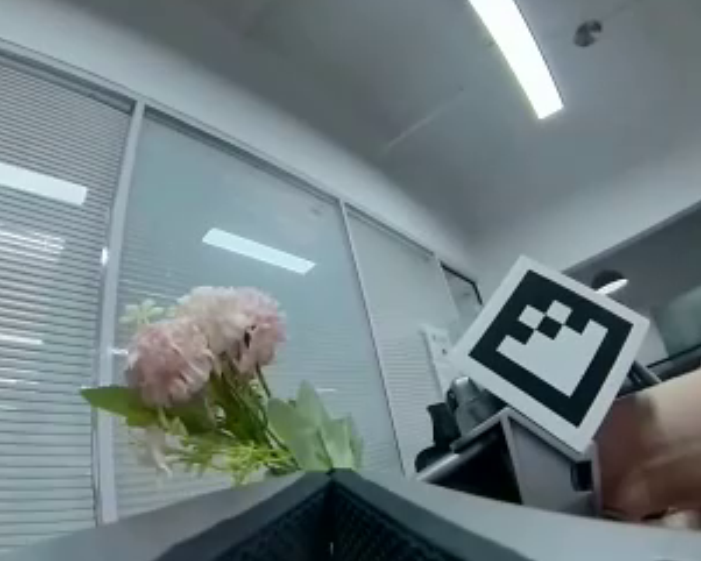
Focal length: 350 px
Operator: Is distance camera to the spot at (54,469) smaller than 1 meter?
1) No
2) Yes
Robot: 2
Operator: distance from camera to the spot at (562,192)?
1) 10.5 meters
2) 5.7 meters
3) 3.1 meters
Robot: 3
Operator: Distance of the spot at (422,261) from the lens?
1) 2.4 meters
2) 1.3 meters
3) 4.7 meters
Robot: 1
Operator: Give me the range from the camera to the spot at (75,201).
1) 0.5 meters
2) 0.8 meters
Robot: 2
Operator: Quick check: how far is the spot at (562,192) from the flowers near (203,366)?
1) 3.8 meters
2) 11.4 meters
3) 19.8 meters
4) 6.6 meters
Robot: 1
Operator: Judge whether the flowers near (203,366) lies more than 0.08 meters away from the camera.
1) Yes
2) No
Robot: 1
